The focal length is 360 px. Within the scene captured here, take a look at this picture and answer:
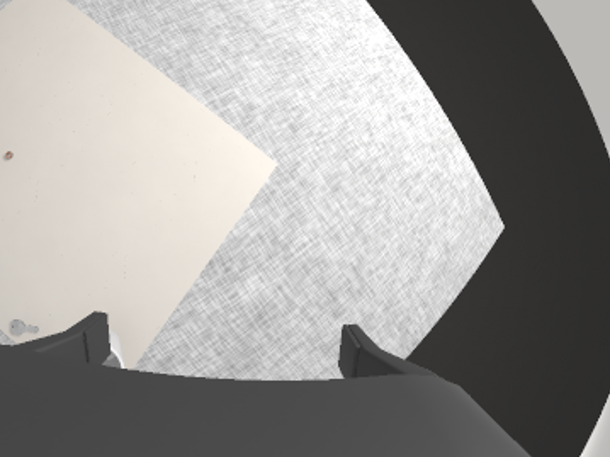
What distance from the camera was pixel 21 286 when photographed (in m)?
0.36

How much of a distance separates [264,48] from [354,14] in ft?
0.78

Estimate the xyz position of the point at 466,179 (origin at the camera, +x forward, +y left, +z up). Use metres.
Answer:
(0.720, -0.348, 0.096)

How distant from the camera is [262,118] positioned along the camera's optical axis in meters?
0.53

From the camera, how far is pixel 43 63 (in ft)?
1.27

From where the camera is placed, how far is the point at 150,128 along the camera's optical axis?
1.498 ft

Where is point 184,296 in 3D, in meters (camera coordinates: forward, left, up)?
(0.462, 0.159, -0.094)

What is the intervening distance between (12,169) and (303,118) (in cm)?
44.8

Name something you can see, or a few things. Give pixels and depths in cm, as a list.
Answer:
- key (21,327): 35.7 cm

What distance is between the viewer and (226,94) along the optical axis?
0.51m

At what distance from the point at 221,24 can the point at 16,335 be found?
22.37 inches

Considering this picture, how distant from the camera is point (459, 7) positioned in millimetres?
2155

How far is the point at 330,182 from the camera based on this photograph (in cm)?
57.3

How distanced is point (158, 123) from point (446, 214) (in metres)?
0.55

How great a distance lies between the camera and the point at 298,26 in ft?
1.90
